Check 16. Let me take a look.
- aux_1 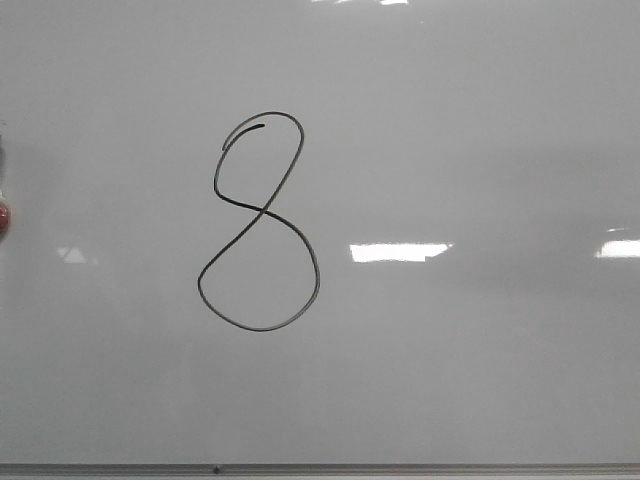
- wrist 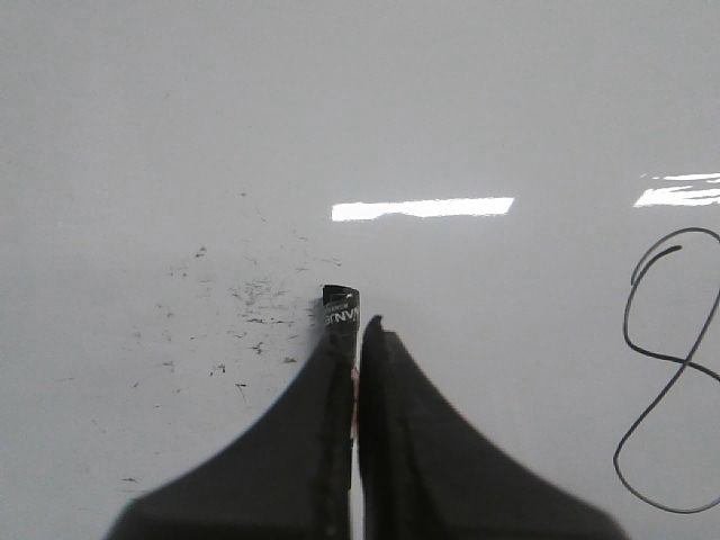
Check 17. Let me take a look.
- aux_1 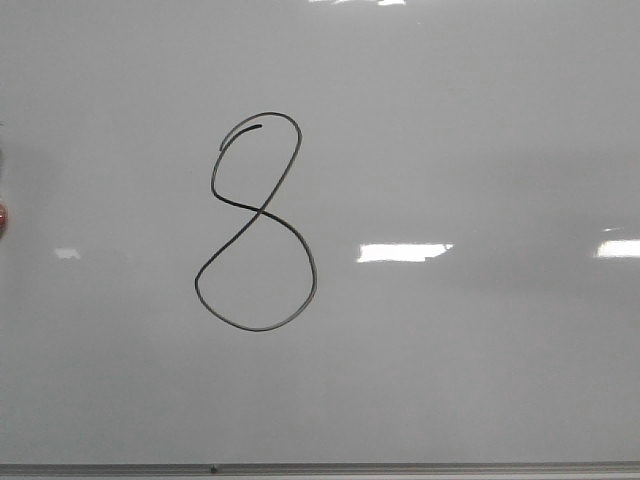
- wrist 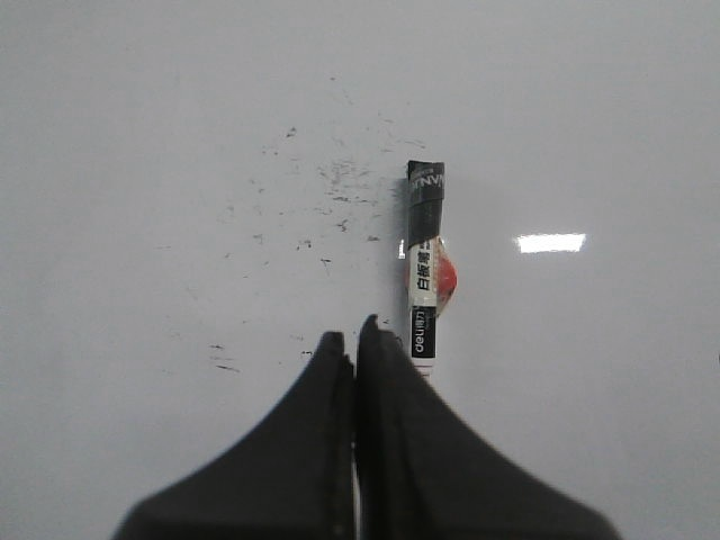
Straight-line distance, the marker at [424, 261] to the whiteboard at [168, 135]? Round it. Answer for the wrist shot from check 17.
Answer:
17 cm.
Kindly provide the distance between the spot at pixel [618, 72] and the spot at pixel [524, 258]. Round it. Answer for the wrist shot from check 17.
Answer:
13 cm.
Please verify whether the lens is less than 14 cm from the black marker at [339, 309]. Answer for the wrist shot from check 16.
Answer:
Nope.
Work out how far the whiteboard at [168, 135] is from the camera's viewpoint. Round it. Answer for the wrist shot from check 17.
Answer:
33 cm.
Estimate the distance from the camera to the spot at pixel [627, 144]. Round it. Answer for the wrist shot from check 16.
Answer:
35 cm.
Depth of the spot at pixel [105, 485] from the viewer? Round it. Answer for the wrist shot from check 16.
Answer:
31 cm.
